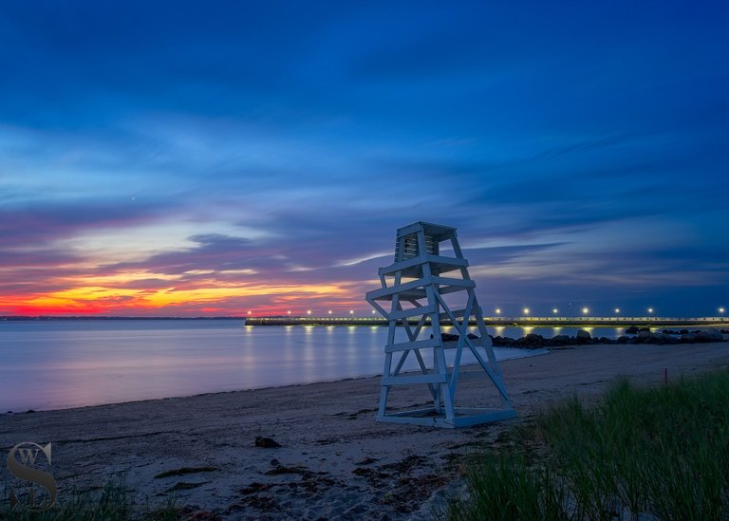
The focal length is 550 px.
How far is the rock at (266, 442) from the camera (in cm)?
838.3
